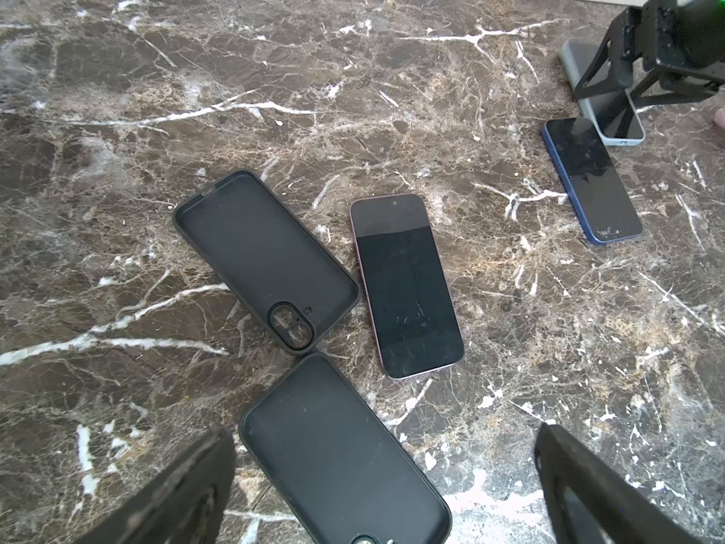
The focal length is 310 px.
Q: Is pulling the maroon-edged phone located at (418, 338) to the left in the photo a way to move it away from the blue-edged phone located at (600, 199)?
A: yes
Q: If the blue-edged phone located at (600, 199) were exchanged with the maroon-edged phone located at (418, 338), would the blue-edged phone located at (600, 199) have to travel rightward in the camera's view?
A: no
